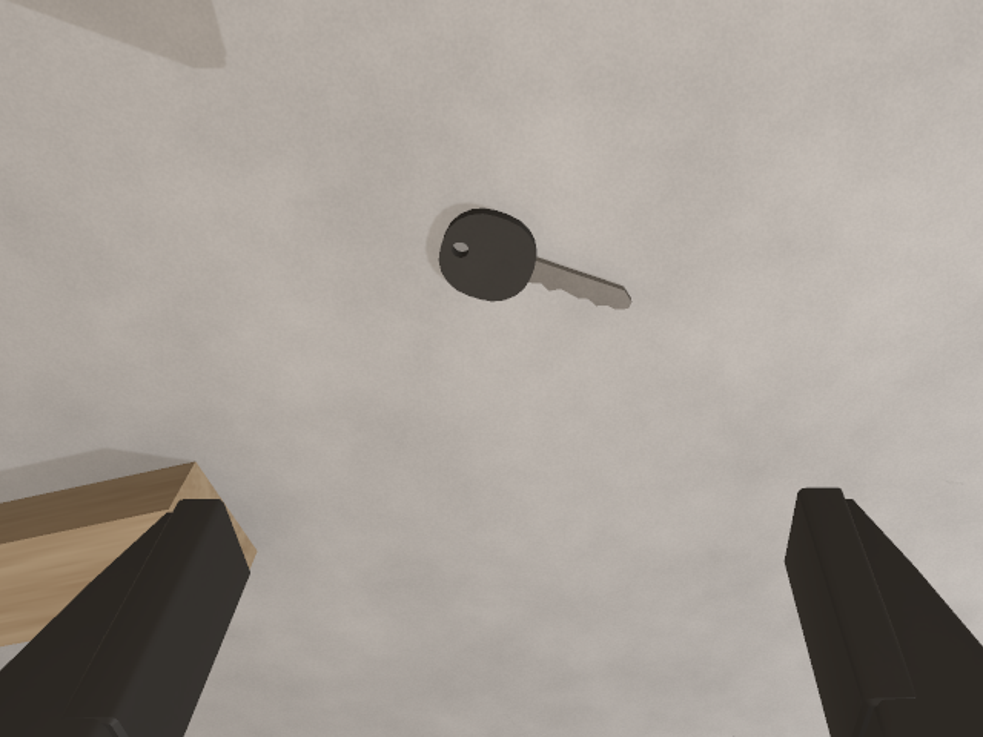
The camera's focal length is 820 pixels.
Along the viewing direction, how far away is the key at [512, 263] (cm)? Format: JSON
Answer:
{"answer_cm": 19.5}
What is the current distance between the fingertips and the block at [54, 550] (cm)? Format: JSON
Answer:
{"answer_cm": 17.4}
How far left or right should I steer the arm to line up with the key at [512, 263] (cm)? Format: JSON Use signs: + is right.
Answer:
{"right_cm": -0.7}
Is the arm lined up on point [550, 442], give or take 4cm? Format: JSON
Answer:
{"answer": false}
